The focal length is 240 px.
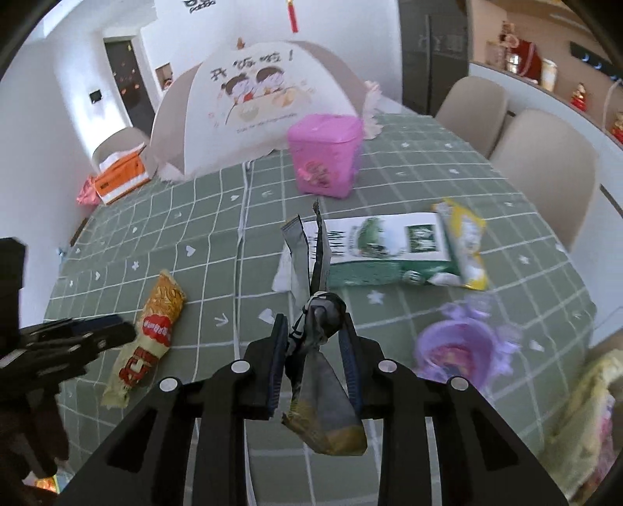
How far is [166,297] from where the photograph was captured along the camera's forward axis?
8.07 inches

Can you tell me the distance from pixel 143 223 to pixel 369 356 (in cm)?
42.1

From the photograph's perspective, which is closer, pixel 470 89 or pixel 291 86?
pixel 291 86

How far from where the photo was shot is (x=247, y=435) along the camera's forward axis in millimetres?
146

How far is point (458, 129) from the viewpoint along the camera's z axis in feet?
2.663

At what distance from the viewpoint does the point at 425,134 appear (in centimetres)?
41.8

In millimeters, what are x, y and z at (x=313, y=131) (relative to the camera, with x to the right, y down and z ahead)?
(2, -145, 240)

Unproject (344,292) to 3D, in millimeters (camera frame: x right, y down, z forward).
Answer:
(29, 28, 218)

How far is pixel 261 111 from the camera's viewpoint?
0.386m

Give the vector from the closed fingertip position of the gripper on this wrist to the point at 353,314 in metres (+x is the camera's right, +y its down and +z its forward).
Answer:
(0.035, 0.009, 0.074)

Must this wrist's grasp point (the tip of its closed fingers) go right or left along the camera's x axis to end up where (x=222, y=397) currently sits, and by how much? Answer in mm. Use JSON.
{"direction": "left", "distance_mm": 29}

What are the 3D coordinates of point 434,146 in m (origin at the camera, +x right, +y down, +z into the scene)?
(0.236, -0.221, 0.381)

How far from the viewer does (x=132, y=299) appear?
0.242m

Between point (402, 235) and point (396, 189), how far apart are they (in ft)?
0.439

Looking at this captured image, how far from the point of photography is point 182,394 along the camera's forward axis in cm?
6.3

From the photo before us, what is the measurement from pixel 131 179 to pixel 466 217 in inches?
25.86

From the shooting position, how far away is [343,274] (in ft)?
0.668

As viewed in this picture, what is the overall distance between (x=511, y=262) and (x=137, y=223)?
0.569 meters

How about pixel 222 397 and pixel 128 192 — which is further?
pixel 128 192

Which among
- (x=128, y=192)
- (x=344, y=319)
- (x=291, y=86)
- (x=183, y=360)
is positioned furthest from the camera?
(x=128, y=192)

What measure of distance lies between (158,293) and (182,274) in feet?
0.184

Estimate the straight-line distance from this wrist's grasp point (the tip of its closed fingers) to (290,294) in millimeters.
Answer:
96

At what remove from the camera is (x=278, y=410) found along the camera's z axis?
158 millimetres

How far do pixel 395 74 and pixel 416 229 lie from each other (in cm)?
211.8

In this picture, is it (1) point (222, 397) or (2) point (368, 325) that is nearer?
(1) point (222, 397)

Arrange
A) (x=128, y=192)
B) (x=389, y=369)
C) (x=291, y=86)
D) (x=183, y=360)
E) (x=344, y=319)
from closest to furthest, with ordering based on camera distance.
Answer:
(x=389, y=369), (x=344, y=319), (x=183, y=360), (x=291, y=86), (x=128, y=192)

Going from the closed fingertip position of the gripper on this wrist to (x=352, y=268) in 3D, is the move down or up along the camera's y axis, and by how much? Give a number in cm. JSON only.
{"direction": "up", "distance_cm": 3.1}
